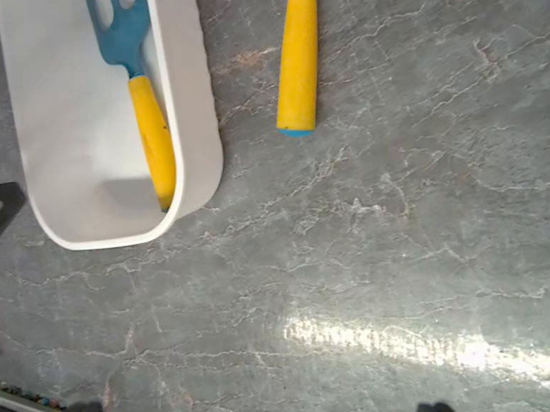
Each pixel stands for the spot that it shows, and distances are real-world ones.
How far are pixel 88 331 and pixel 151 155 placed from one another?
0.654ft

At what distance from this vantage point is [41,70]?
37.5 cm

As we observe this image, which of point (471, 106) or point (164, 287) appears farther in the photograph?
point (164, 287)

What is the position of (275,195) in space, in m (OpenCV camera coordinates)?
(0.000, -0.008, 0.337)

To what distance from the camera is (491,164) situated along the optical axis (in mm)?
270

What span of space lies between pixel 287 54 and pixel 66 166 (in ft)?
0.704

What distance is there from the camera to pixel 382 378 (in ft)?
1.051

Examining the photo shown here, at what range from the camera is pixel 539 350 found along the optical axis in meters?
0.275

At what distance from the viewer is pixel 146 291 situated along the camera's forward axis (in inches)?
16.25

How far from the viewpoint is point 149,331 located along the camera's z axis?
1.369ft

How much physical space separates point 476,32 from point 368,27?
0.062 meters

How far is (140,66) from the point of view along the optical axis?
1.217 ft

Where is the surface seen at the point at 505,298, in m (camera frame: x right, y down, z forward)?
(0.129, 0.047, 0.278)

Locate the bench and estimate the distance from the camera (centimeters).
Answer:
(451, 192), 28.2 centimeters

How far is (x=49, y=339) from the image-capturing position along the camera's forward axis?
490 millimetres

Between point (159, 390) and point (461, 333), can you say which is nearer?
point (461, 333)

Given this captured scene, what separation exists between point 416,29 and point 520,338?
173 mm

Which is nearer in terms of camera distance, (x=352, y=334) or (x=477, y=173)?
(x=477, y=173)
